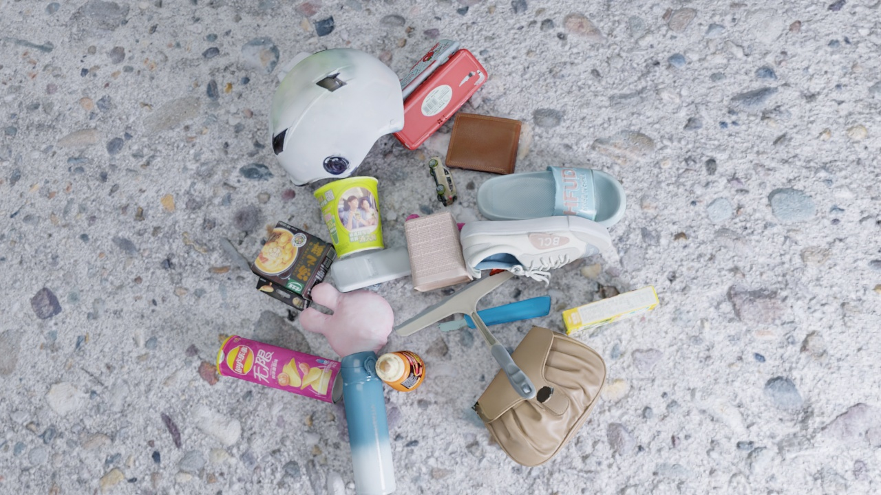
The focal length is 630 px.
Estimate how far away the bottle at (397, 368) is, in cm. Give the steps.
Edges: (375, 371), (425, 371)
Physical span ≈ 7.8 cm
Span in pixels = 425 − 375 = 50 px
Distance = focal length × physical span / span in pixels = 630 × 7.8 / 50 = 98.3 cm
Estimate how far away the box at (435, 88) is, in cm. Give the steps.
Edges: (393, 134), (473, 55)
Physical span ≈ 20.4 cm
Span in pixels = √((473 − 393)² + (134 − 55)²) = 112 px
Distance = focal length × physical span / span in pixels = 630 × 20.4 / 112 = 114.8 cm
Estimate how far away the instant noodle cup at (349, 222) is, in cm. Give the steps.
Edges: (343, 178), (360, 251)
Physical span ≈ 12.9 cm
Span in pixels = √((360 − 343)² + (251 − 178)²) = 75 px
Distance = focal length × physical span / span in pixels = 630 × 12.9 / 75 = 108.4 cm
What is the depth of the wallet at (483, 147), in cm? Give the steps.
Edges: (449, 139), (518, 148)
Physical span ≈ 12.1 cm
Span in pixels = √((518 − 449)² + (148 − 139)²) = 70 px
Distance = focal length × physical span / span in pixels = 630 × 12.1 / 70 = 108.9 cm
